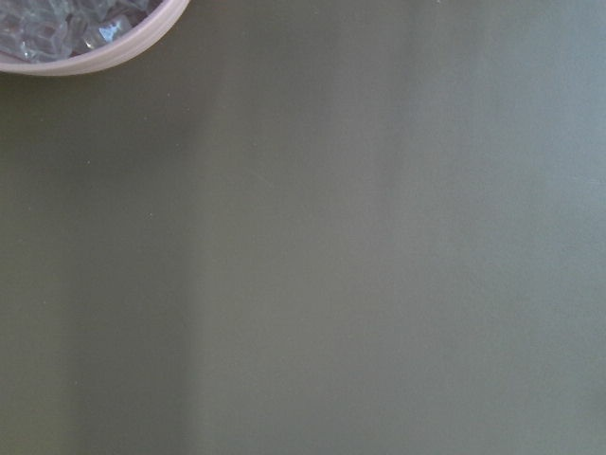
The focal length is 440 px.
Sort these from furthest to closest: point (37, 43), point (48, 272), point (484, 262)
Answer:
point (484, 262) → point (48, 272) → point (37, 43)

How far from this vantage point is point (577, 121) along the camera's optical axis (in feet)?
1.13

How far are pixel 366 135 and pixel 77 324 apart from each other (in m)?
0.26

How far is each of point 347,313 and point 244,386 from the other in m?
0.10

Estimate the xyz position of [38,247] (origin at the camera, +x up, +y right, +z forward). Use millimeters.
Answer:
(-16, -195, 321)

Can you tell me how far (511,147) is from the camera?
342 mm

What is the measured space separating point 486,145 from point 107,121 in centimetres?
28.6

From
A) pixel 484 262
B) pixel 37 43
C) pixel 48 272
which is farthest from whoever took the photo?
pixel 484 262

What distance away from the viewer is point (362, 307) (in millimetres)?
342

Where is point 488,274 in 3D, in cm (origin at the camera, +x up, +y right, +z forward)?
(-3.8, 14.6, 34.7)

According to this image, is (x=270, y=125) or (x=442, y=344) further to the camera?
(x=442, y=344)

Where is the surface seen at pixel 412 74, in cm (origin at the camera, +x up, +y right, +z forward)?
(11.5, 8.2, 33.2)

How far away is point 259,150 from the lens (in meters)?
0.33

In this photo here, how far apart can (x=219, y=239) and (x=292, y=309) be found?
7.8 centimetres

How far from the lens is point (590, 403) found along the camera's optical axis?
0.36 metres

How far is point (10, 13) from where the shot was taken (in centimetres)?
26.4

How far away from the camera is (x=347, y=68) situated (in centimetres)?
32.8

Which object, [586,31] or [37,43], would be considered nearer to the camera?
[37,43]

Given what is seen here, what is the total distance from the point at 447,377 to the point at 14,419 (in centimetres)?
33.4

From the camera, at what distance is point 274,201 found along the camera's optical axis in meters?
0.33

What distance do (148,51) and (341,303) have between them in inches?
9.28

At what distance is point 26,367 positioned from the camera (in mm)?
326

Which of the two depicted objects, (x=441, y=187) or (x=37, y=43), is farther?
(x=441, y=187)
